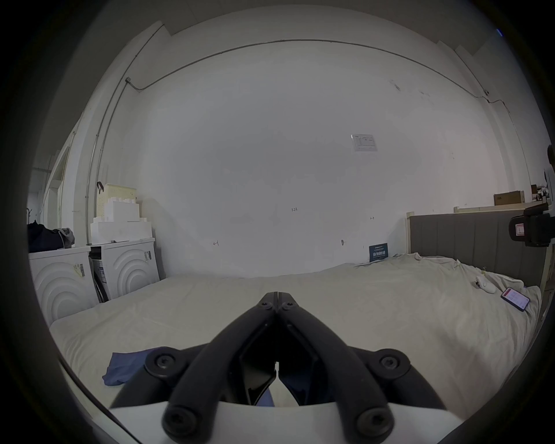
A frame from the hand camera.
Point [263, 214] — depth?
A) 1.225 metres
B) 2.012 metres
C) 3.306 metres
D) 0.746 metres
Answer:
A) 1.225 metres
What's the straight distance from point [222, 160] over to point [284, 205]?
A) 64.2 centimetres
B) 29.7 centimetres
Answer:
A) 64.2 centimetres
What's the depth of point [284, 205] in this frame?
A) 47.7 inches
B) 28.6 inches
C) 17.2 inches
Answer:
A) 47.7 inches
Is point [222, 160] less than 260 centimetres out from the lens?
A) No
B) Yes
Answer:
B) Yes
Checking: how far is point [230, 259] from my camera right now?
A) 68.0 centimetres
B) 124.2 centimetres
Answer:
B) 124.2 centimetres
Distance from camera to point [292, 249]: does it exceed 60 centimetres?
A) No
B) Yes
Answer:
B) Yes
